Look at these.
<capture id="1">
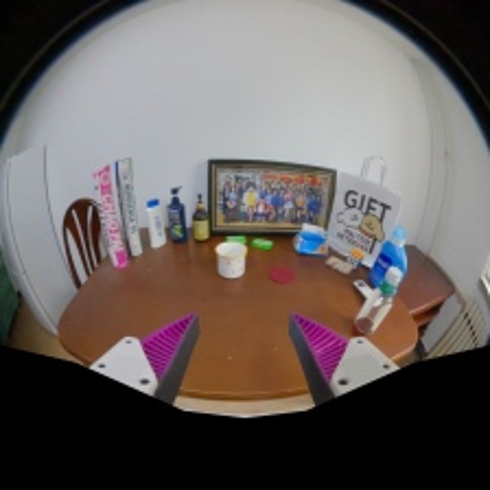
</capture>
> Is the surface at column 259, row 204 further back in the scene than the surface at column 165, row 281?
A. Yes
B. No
A
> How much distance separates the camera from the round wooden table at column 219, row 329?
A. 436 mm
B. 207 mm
A
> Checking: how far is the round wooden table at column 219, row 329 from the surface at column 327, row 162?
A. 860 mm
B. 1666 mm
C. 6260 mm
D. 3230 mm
A
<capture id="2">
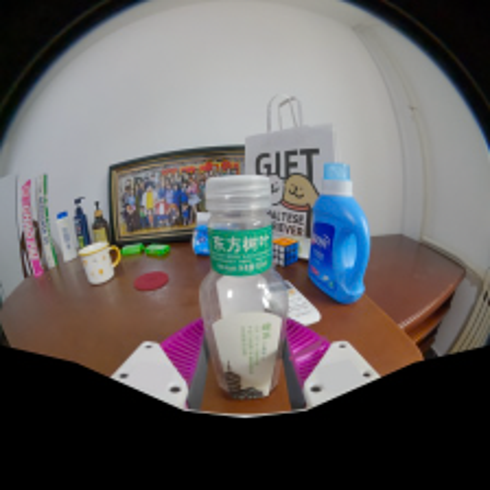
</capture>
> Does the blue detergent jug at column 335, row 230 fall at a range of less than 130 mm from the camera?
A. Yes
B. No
B
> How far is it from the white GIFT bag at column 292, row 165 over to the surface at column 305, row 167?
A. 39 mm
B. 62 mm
A
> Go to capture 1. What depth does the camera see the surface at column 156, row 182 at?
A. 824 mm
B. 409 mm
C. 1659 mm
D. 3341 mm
A
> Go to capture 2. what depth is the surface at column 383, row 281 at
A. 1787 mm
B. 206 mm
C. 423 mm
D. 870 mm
C
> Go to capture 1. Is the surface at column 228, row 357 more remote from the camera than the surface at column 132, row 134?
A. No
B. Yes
A
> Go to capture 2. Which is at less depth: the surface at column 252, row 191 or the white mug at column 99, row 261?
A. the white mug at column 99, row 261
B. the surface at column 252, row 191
B
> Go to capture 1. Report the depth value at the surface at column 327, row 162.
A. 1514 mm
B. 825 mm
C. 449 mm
B
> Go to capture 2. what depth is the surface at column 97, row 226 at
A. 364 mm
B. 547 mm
B
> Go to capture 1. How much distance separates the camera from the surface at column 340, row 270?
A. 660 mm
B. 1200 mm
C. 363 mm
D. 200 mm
A
